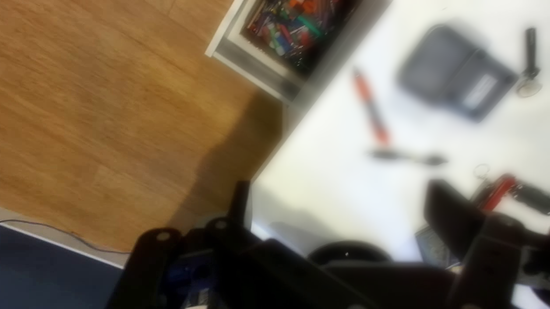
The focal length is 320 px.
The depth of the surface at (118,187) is fifty-nine inches.
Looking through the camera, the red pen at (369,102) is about twenty inches away.
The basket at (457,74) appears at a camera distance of fifteen inches.
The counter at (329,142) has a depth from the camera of twenty-one inches.
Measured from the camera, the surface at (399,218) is twenty-three inches away.
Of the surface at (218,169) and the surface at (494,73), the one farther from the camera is the surface at (218,169).
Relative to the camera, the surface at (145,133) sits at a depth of fifty-four inches.
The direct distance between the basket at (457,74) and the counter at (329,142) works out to eight inches.
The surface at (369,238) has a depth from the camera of twenty-four inches.
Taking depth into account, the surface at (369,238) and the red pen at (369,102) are eleven inches apart.
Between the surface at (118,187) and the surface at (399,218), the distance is fifty-two inches.
